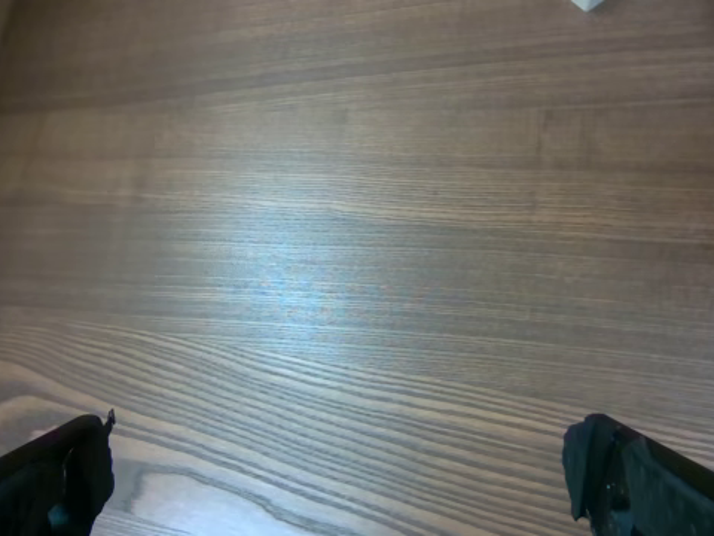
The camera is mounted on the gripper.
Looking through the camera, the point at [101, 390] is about 16.9 in away.
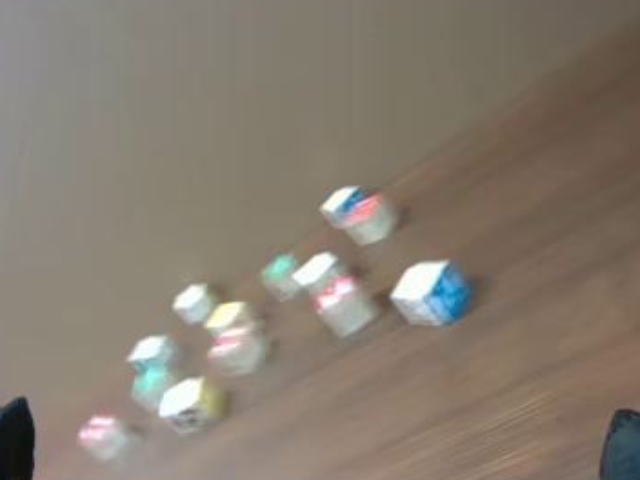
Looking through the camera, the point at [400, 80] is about 22.8 in away.
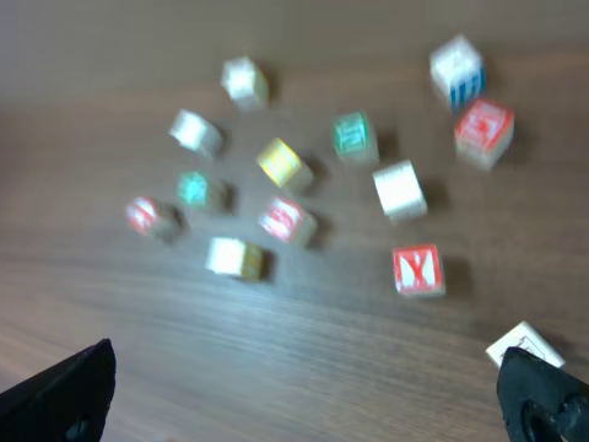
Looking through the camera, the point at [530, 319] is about 10.2 in away.
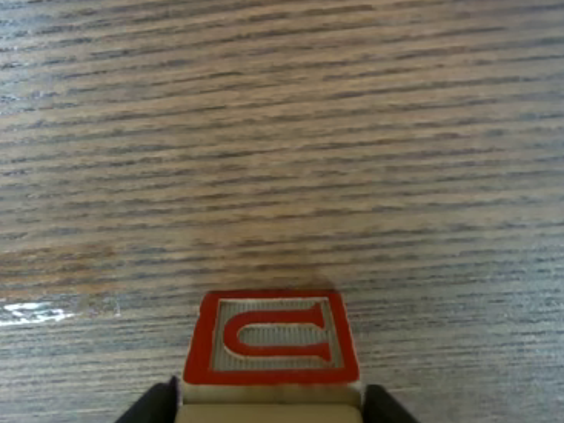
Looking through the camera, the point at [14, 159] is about 3.8 in away.
